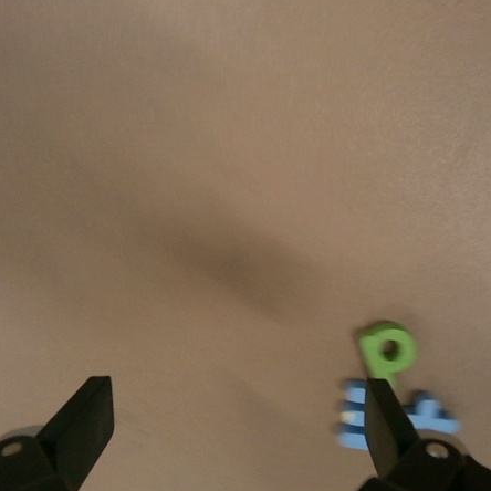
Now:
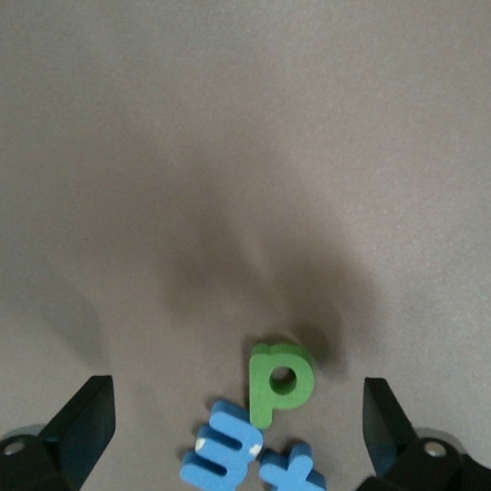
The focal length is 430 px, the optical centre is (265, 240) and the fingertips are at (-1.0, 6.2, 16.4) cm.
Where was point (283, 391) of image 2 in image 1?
[393, 358]
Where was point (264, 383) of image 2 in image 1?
[376, 356]
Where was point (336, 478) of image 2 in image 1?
[462, 409]
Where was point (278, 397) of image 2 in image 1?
[390, 363]
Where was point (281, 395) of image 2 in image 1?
[392, 361]
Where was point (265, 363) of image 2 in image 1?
[372, 342]
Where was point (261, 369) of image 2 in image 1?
[370, 347]
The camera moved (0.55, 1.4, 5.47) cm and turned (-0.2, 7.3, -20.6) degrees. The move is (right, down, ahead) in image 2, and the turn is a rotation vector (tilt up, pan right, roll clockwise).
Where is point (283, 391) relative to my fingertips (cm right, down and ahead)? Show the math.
Match in image 1: (393, 358)
Lens distortion: small
Without the rotation = (393, 358) rotated by (0.2, -7.3, 20.6) degrees = (289, 381)
Disparity in y = 381 − 391 = -10 px
Pixels from centre = 381 − 240 = 141 px
Depth = (focal length × move down − pixels from centre × move ahead) / disparity = (430 × 1.4 − 141 × 5.47) / (-10) = (602 − 771.27) / (-10) = -169.27 / (-10) = 16.9 cm
Right of the camera = (x − centre x) × depth / focal length = (283 − 265) × 16.9 / 430 = 0.7 cm
Down from the camera = (y − centre y) × depth / focal length = (391 − 240) × 16.9 / 430 = 5.9 cm
Offset = (right, down, depth) − fingertips = (0.7, 5.9, 16.9) − (-1.0, 6.2, 16.4) = (1.7, -0.3, 0.5) cm
Would the fingertips close on that exact spot? yes
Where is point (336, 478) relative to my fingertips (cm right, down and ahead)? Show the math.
Match in image 1: (462, 409)
Lens distortion: small
Without the rotation = (462, 409) rotated by (0.2, -7.3, 20.6) degrees = (332, 447)
Disparity in y = 447 − 478 = -31 px
Pixels from centre = 447 − 240 = 207 px
Depth = (focal length × move down − pixels from centre × move ahead) / disparity = (430 × 1.4 − 207 × 5.47) / (-31) = (602 − 1132.29) / (-31) = -530.29 / (-31) = 17.1 cm
Right of the camera = (x − centre x) × depth / focal length = (336 − 265) × 17.1 / 430 = 2.8 cm
Down from the camera = (y − centre y) × depth / focal length = (478 − 240) × 17.1 / 430 = 9.5 cm
Offset = (right, down, depth) − fingertips = (2.8, 9.5, 17.1) − (-1.0, 6.2, 16.4) = (3.8, 3.3, 0.7) cm
Would the fingertips close on that exact spot? no
